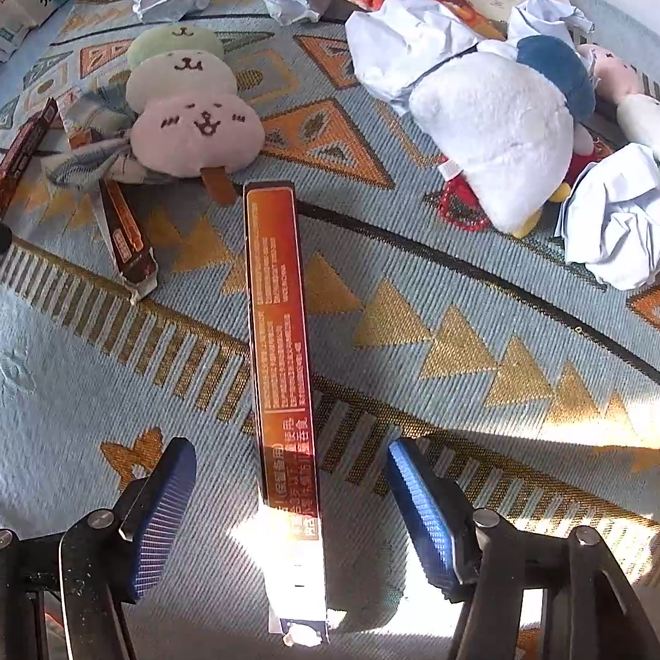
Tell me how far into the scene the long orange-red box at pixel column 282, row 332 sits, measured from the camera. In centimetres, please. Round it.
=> 11 cm.
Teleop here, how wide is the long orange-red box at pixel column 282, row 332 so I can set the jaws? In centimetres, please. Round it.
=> 2 cm.
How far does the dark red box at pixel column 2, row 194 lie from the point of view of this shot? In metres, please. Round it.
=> 0.17 m.
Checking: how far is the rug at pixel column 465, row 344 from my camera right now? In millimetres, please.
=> 119 mm.
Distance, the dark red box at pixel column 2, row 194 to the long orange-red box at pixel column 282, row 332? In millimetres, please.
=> 217 mm.
